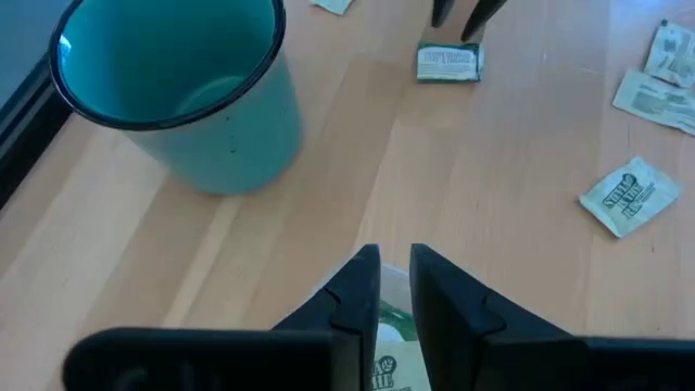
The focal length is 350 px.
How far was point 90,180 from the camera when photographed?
24.4cm

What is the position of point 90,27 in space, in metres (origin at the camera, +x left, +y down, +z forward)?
(0.132, -0.087, 0.176)

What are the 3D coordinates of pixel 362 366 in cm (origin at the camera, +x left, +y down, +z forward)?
(-0.2, 3.1, 6.6)

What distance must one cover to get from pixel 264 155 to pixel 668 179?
0.846ft

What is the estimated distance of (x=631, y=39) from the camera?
27.2cm

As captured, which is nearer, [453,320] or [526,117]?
[453,320]

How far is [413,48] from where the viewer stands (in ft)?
0.915

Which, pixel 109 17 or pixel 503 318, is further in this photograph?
pixel 109 17

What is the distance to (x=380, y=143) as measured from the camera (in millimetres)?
247

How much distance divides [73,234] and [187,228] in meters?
0.077

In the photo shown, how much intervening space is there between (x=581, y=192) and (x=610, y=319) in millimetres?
78

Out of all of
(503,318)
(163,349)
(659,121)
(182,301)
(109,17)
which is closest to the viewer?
(163,349)

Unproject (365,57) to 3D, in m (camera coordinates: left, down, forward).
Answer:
(-0.012, -0.112, 0.277)

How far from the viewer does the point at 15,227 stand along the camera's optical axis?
0.233m

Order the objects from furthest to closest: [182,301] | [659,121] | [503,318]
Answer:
[659,121], [182,301], [503,318]

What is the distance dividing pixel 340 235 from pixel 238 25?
0.141 metres

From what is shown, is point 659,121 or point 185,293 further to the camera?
point 659,121

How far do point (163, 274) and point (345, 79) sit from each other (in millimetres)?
186

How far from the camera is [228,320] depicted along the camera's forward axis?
20.6 centimetres

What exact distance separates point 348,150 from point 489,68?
5.04 inches

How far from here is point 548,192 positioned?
0.227 m

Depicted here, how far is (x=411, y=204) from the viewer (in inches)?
8.99

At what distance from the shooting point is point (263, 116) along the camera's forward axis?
7.08 inches
